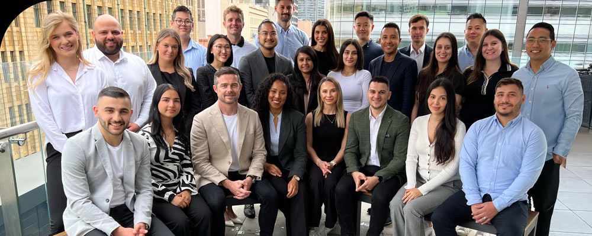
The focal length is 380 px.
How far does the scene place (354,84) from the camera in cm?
385

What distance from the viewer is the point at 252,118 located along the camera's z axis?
324cm

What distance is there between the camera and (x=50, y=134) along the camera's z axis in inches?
99.2

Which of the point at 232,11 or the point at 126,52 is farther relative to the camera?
the point at 232,11

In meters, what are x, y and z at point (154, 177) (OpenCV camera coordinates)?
(-1.04, 0.43, 2.81)

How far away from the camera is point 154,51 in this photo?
3447 millimetres

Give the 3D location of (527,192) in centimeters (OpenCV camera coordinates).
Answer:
(183, 59, 304)

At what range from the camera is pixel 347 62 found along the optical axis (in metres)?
3.86

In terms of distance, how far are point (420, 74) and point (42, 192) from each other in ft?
11.7

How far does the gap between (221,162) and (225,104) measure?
48 cm

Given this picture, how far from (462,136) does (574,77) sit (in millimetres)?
949

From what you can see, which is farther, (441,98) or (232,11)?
(232,11)

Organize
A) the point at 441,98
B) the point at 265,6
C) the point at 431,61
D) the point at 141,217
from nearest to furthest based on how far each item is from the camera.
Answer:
the point at 141,217
the point at 441,98
the point at 431,61
the point at 265,6

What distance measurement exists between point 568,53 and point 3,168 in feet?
34.5

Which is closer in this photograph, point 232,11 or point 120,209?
point 120,209

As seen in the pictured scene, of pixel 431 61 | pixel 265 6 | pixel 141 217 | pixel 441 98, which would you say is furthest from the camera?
pixel 265 6

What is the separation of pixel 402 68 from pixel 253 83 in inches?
59.6

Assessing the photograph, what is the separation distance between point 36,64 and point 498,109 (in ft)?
10.4

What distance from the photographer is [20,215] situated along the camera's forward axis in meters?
3.14

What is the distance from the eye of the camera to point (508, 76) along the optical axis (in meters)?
3.35

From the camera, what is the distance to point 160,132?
281cm

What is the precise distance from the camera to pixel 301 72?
3.97 meters

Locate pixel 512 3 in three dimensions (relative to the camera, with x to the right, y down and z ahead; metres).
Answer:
(3.87, -2.04, 6.87)
